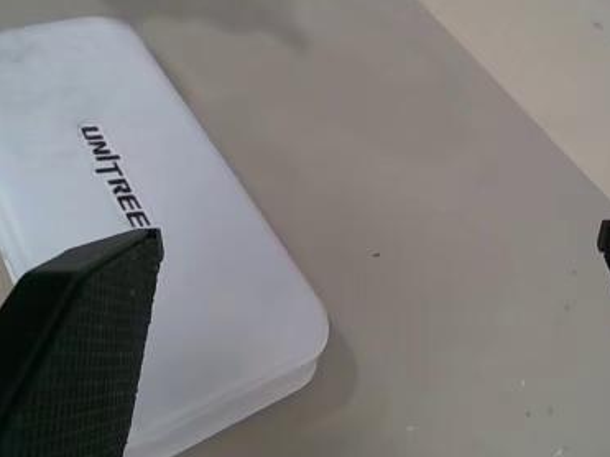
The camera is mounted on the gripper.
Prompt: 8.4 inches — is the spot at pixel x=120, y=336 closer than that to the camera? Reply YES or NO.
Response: YES

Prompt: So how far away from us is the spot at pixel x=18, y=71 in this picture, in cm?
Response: 27 centimetres

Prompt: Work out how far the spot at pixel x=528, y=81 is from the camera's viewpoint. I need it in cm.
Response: 39 centimetres

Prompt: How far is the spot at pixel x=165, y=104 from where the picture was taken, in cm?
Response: 28 centimetres

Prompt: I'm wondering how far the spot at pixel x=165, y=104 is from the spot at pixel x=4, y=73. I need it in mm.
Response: 68 millimetres

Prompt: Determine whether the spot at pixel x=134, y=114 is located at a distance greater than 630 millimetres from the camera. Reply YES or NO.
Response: NO

